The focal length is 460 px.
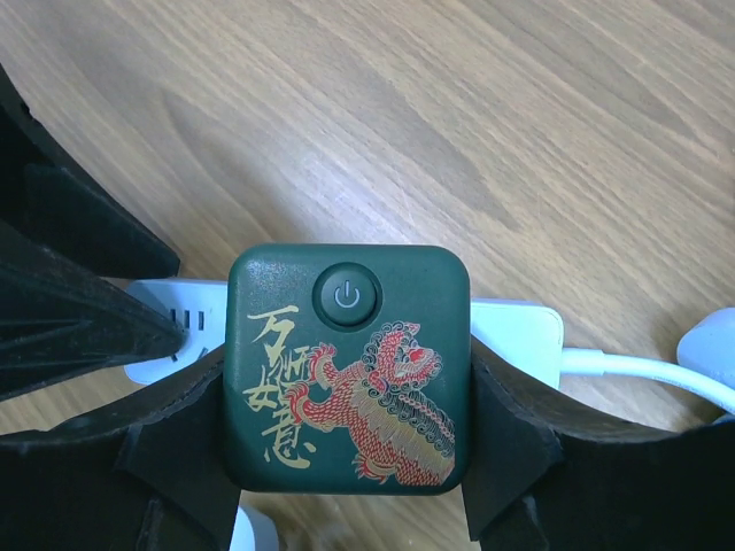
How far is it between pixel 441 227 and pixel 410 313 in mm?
108

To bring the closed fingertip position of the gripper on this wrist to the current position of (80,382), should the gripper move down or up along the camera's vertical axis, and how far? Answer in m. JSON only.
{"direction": "down", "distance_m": 0.032}

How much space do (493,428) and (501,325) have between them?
77 mm

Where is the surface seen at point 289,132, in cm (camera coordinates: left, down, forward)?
(3.9, -7.2, 22.3)

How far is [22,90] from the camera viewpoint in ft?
0.83

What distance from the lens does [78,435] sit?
68 mm

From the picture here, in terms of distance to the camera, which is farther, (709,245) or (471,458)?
(709,245)

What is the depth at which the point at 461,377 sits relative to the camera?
10.1 cm

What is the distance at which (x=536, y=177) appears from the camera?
201 millimetres

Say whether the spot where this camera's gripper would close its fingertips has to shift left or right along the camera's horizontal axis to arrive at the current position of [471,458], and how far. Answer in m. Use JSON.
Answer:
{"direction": "right", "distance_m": 0.030}

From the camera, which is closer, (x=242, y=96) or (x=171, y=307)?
(x=171, y=307)

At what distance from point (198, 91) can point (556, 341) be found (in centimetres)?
21.1

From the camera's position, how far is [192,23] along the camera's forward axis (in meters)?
0.24

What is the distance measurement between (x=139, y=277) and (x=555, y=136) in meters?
0.20

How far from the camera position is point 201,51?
0.782 ft

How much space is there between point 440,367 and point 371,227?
118 mm

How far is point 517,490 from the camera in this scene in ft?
0.25

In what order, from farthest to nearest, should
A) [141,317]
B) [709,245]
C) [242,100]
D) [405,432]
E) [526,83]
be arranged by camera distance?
[242,100] > [526,83] > [709,245] > [141,317] > [405,432]

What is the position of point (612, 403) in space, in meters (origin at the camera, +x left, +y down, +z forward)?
(-0.099, 0.051, 0.183)

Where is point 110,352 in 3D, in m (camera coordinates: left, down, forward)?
(0.095, 0.027, 0.164)

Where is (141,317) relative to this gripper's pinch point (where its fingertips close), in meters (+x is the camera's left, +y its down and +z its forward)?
(0.077, -0.005, 0.013)

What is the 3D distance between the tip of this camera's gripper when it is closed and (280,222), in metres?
0.09

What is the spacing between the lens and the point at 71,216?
0.18m

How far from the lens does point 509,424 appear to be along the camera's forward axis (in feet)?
0.27

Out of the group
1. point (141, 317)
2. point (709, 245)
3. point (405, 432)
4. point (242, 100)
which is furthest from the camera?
point (242, 100)

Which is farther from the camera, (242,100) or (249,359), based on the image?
(242,100)

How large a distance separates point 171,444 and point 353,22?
8.54 inches
